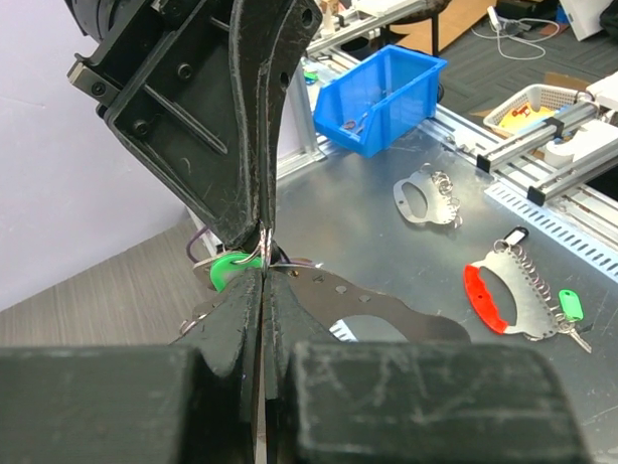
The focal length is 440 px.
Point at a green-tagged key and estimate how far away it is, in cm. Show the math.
Position in the image: (571, 307)
Edge pixels: (566, 289), (575, 320)
Apparent size = sqrt((575 - 566)**2 + (320 - 289)**2) = 32 px
Real size ~ 4.3 cm
Distance = focal length * real size / apparent size = 440 * 4.3 / 32 = 59.1 cm
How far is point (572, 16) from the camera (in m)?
2.45
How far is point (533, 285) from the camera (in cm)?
59.7
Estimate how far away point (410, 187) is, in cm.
79.6
